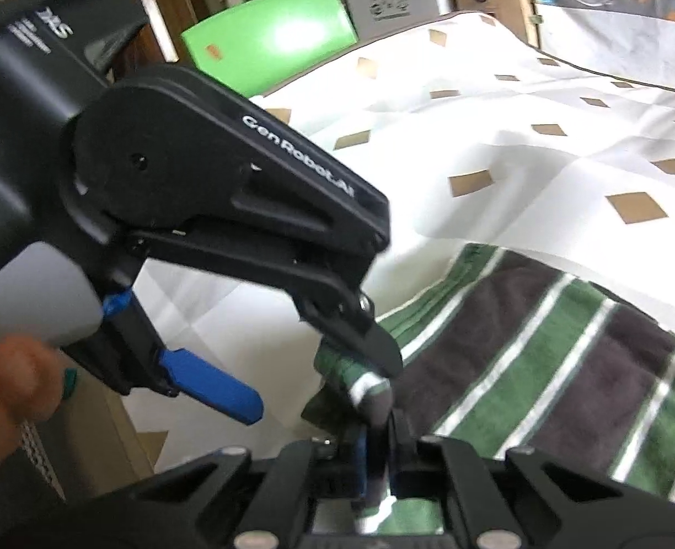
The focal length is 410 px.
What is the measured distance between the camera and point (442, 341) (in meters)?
0.197

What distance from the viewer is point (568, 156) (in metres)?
0.330

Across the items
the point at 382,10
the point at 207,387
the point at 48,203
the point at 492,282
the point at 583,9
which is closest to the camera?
the point at 48,203

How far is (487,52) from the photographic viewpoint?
2.402 ft

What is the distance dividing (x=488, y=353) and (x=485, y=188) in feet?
0.658

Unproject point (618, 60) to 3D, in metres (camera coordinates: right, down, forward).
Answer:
(0.999, -0.843, 1.110)

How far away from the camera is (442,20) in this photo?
724 millimetres

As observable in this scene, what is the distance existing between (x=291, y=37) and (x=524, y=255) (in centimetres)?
60.5

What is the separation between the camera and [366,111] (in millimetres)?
552

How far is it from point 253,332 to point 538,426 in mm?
204

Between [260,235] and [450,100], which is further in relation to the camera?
[450,100]

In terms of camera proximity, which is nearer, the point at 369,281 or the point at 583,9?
the point at 369,281

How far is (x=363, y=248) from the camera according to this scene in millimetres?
121

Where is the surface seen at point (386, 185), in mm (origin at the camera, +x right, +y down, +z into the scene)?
(46, -88, 394)

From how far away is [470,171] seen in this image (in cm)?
38.3

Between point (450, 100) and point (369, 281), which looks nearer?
point (369, 281)

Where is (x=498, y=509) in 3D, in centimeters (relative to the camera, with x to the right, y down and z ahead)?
(2.7, 4.0, 5.7)

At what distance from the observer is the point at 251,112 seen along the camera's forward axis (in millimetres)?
103

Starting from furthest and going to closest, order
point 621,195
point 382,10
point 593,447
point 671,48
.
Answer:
point 382,10, point 671,48, point 621,195, point 593,447

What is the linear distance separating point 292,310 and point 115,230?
0.191 m

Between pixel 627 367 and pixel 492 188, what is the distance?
21.4 cm

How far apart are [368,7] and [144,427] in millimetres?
1984

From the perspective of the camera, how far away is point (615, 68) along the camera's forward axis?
1.136 metres
